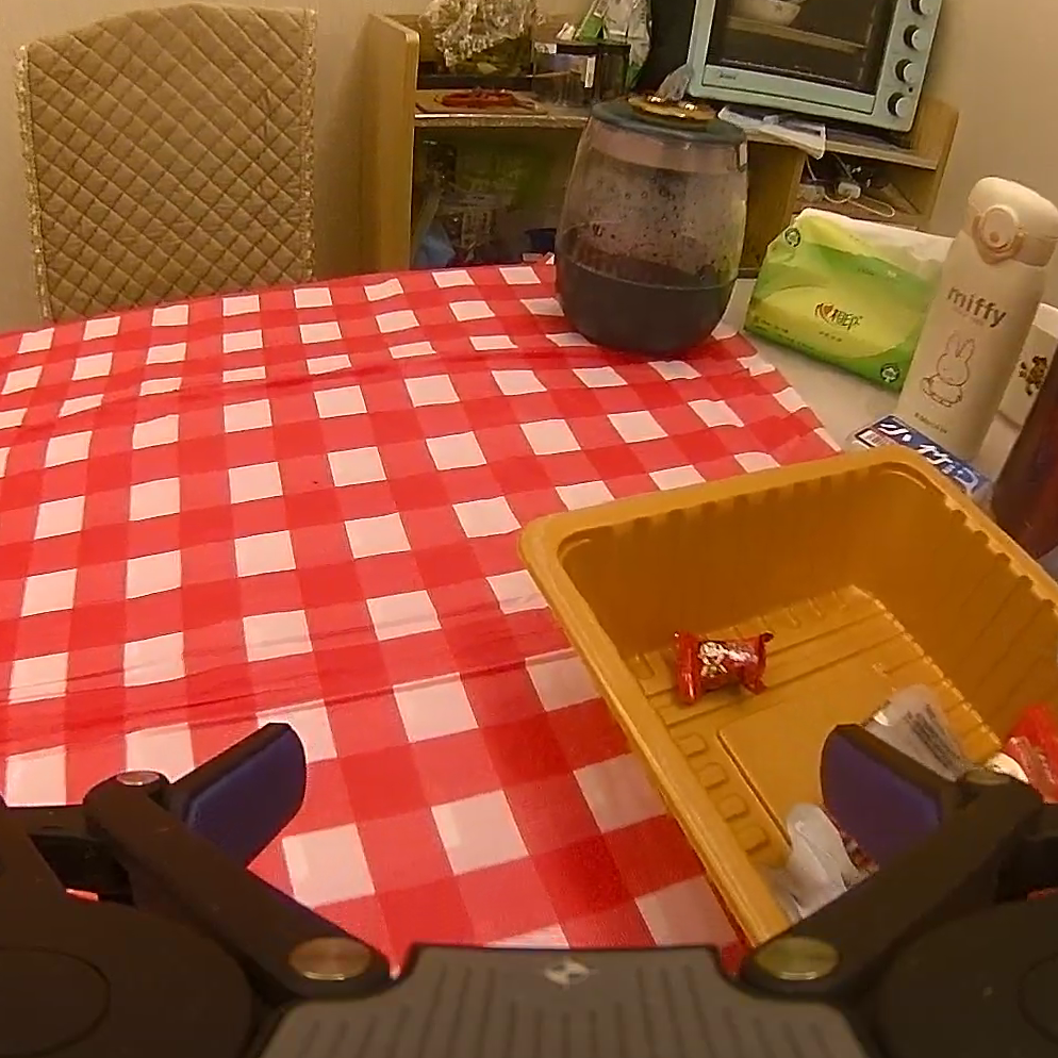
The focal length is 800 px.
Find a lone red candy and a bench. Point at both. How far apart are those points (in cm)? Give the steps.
Lone red candy: pixel (720, 661), depth ≈ 30.7 cm
Bench: pixel (108, 462), depth ≈ 37.9 cm
Difference in the image plane ≈ 32.1 cm
Depth difference = 37.9 - 30.7 = 7.2 cm
Total distance = √(difference in the image plane² + depth difference²) = √(32.1² + 7.2²) = 32.9 cm
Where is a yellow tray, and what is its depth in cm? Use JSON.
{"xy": [799, 494], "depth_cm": 33.0}
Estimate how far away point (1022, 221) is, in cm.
37.2
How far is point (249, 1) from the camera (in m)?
0.948
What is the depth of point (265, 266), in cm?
103.5
